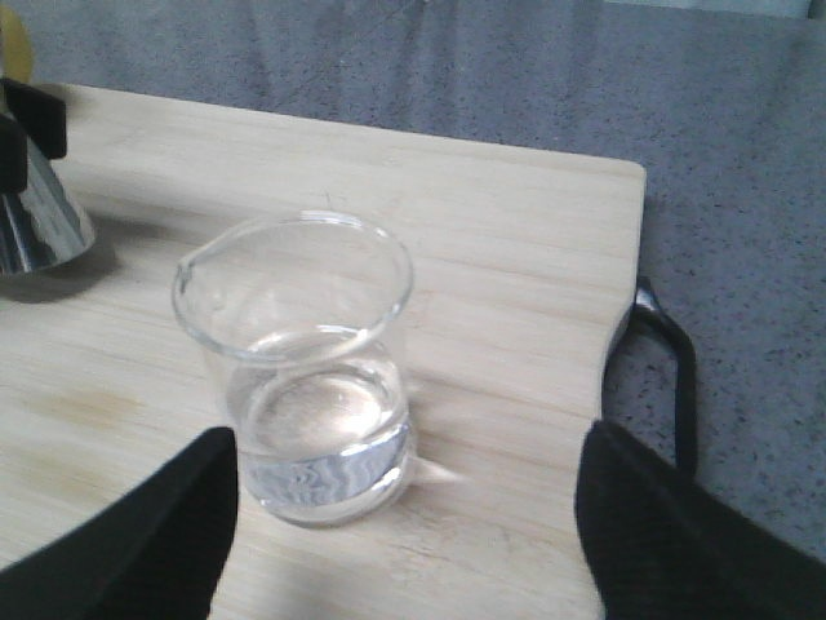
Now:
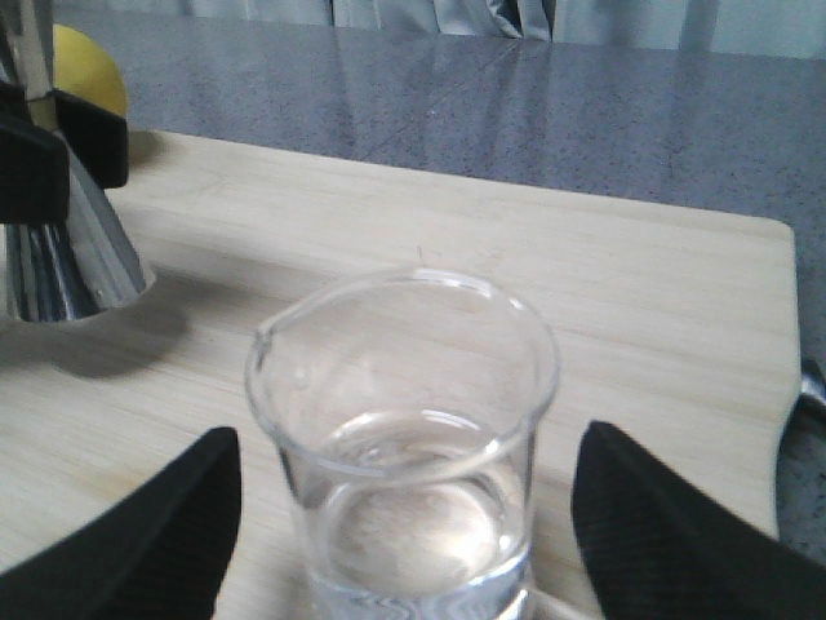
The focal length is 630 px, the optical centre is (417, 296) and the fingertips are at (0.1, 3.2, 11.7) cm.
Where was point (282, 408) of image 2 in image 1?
[204, 325]
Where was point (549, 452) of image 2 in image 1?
[433, 358]
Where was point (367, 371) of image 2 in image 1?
[272, 299]
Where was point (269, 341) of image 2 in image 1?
[189, 272]
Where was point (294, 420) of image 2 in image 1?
[216, 334]
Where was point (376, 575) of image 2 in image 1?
[289, 449]
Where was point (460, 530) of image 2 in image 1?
[353, 413]
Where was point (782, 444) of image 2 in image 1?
[616, 343]
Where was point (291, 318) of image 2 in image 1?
[206, 253]
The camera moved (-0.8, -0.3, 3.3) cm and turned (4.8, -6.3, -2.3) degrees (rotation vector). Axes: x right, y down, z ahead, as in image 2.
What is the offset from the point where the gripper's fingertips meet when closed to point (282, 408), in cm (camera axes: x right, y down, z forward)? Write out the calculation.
Match in image 1: (204, 325)
Lens distortion: small
Without the rotation = (204, 325) rotated by (-4.8, 6.3, 2.3) degrees = (276, 370)
Parallax in y = 370 - 408 = -38 px
Pixels from centre = 370 - 296 = 74 px
Depth = (focal length * move down - pixels from centre * move ahead) / parallax = (630 * (-0.3) - 74 * 3.3) / (-38) = (-189 - 244.2) / (-38) = -433.2 / (-38) = 11.4 cm
Right of the camera = (x - centre x) * depth / focal length = (282 - 417) * 11.4 / 630 = -2.4 cm
Down from the camera = (y - centre y) * depth / focal length = (408 - 296) * 11.4 / 630 = 2.0 cm
Offset = (right, down, depth) - fingertips = (-2.4, 2.0, 11.4) - (0.1, 3.2, 11.7) = (-2.5, -1.2, -0.3) cm
Would closing now pinch that exact spot? maybe
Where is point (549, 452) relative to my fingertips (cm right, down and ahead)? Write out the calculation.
Match in image 1: (433, 358)
Lens distortion: small
Without the rotation = (433, 358) rotated by (-4.8, 6.3, 2.3) degrees = (500, 415)
Parallax in x = 500 - 549 = -49 px
Pixels from centre = 500 - 417 = 83 px
Depth = (focal length * move right - pixels from centre * move ahead) / parallax = (630 * (-0.8) - 83 * 3.3) / (-49) = (-504 - 273.9) / (-49) = -777.9 / (-49) = 15.9 cm
Right of the camera = (x - centre x) * depth / focal length = (549 - 417) * 15.9 / 630 = 3.3 cm
Down from the camera = (y - centre y) * depth / focal length = (452 - 296) * 15.9 / 630 = 3.9 cm
Offset = (right, down, depth) - fingertips = (3.3, 3.9, 15.9) - (0.1, 3.2, 11.7) = (3.2, 0.7, 4.2) cm
Would closing now pinch that exact spot? no
